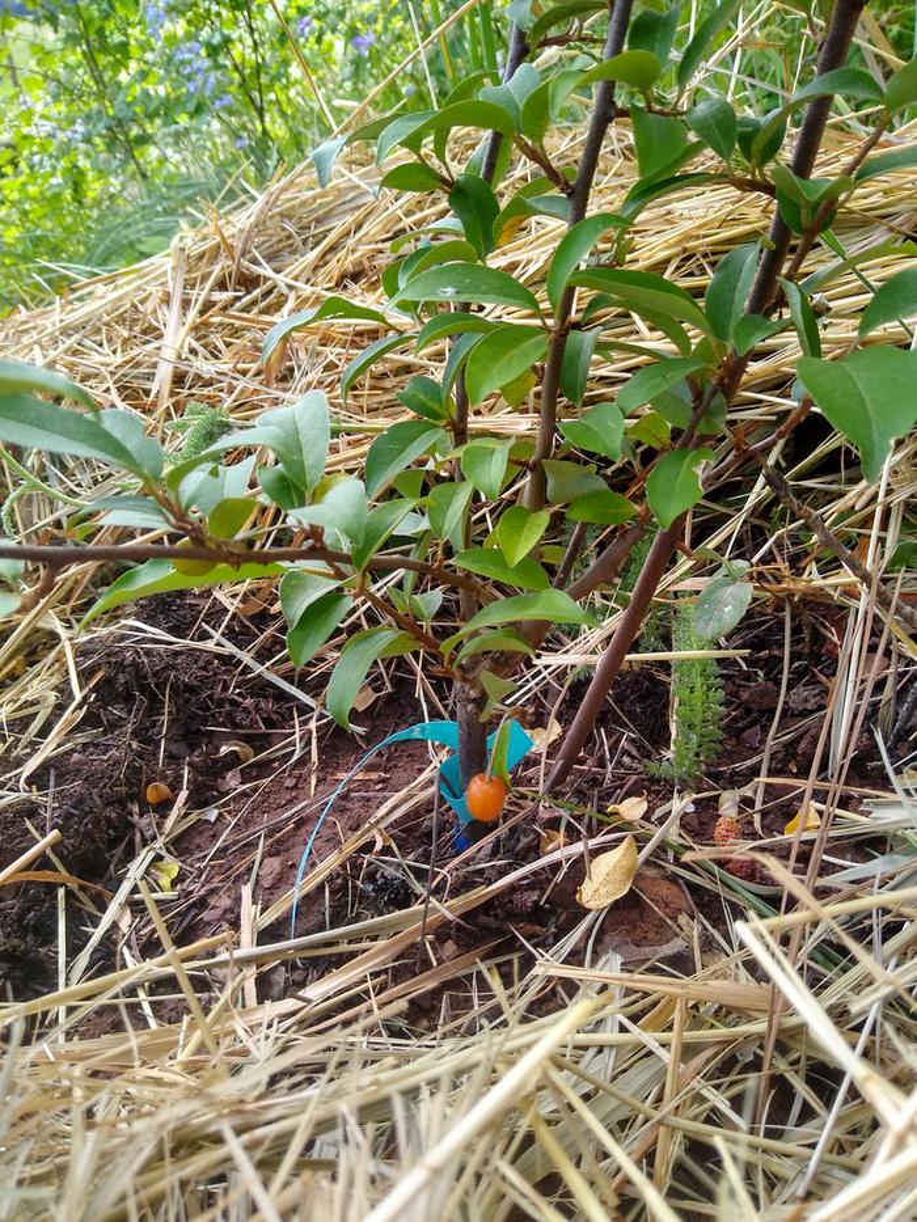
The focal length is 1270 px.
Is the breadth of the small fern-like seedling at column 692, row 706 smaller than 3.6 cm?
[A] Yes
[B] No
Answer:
[A]
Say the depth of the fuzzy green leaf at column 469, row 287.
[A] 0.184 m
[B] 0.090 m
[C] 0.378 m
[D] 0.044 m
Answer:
[C]
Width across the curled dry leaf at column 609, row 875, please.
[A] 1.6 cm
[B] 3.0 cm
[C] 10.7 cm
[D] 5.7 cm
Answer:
[A]
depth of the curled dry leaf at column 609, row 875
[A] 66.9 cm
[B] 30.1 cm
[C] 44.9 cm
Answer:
[C]
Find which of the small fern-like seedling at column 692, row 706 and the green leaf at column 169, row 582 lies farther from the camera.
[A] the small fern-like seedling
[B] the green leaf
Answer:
[A]
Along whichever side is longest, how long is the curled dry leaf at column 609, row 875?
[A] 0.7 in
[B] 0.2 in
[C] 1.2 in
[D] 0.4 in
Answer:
[C]
